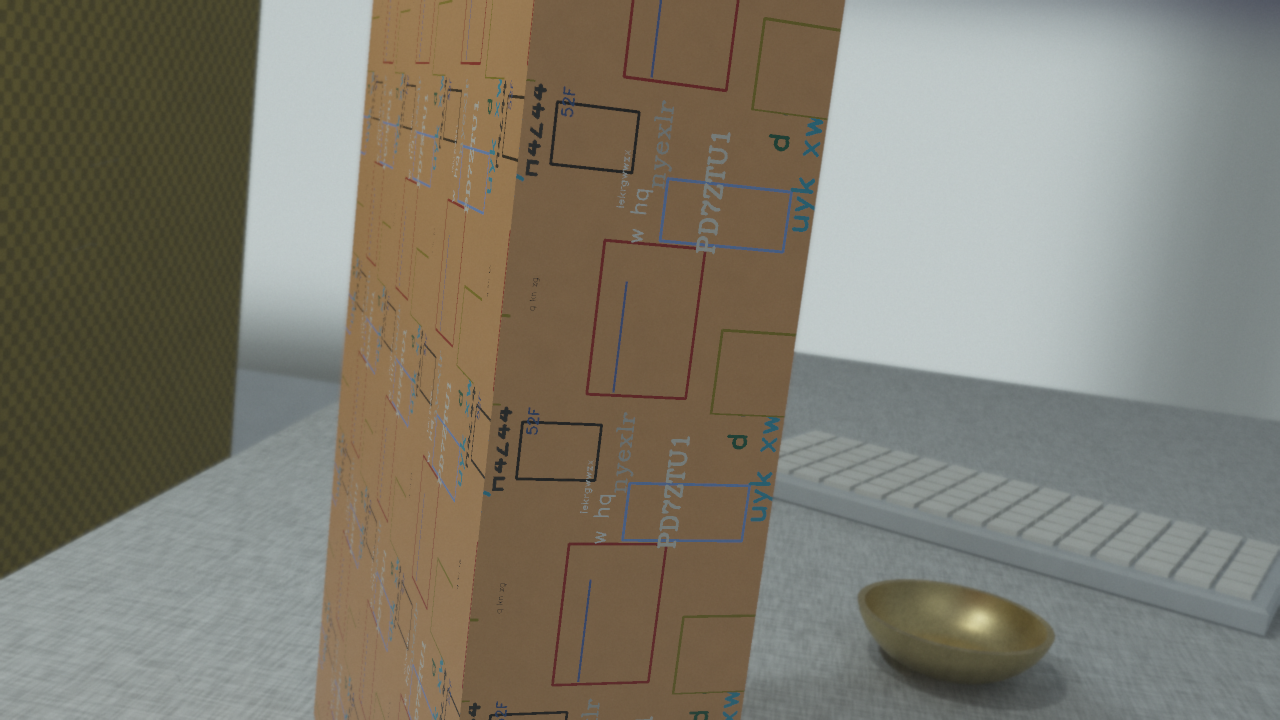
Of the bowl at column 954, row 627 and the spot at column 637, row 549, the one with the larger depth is the bowl at column 954, row 627.
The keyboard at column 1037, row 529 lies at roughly 692 mm from the camera.
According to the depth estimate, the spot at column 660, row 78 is 218 mm from the camera.
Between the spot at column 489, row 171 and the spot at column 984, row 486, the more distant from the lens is the spot at column 984, row 486.
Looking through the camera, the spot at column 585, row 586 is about 234 mm away.
